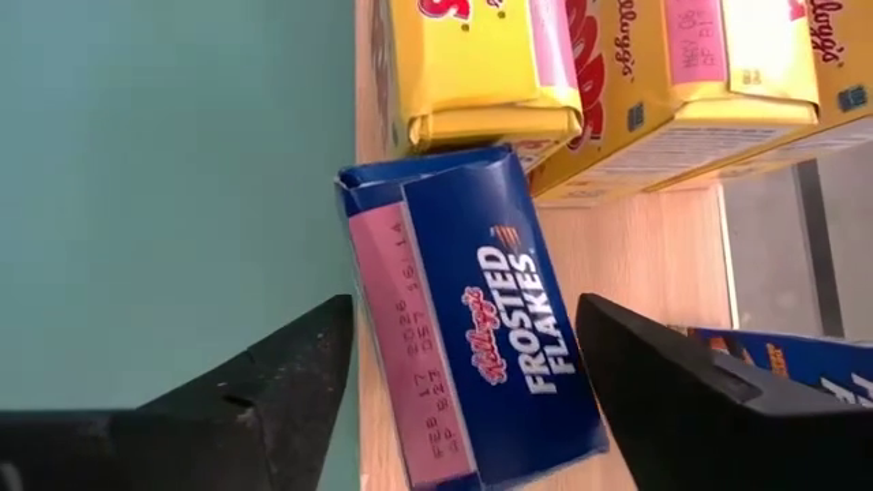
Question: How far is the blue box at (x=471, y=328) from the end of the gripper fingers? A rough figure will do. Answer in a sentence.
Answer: The gap is 1 in.

